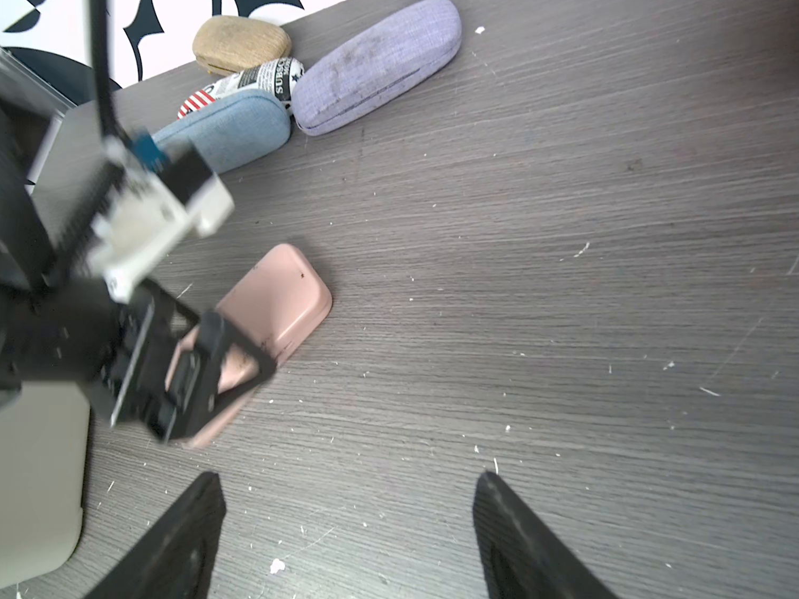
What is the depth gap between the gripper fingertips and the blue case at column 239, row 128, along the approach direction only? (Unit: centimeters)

Approximately 29.9 centimeters.

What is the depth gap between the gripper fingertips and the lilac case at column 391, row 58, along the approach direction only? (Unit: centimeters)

Approximately 27.9 centimeters.

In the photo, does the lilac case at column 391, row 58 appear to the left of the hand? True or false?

False.

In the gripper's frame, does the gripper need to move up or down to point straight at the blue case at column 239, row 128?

Up.

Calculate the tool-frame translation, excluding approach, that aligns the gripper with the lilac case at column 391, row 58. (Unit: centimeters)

2.9 centimeters to the right; 11.3 centimeters up.

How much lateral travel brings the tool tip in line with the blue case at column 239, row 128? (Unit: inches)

4.3 inches to the left.

